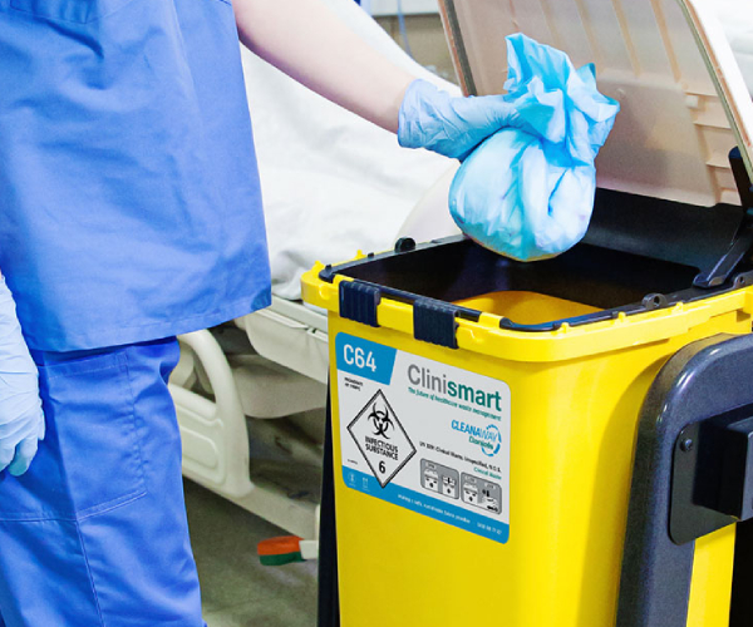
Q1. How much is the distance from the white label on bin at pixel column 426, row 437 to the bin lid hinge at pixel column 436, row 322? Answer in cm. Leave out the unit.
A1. 14

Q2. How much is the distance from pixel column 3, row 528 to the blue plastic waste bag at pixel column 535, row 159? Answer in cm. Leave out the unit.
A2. 70

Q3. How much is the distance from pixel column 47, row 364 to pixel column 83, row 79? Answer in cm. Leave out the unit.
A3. 30

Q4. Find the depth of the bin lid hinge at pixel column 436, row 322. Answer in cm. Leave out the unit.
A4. 160

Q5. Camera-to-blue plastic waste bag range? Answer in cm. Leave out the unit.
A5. 159

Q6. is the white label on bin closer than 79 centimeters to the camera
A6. nope

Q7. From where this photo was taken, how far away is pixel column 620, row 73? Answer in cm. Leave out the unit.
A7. 174

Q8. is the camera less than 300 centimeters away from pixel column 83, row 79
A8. yep

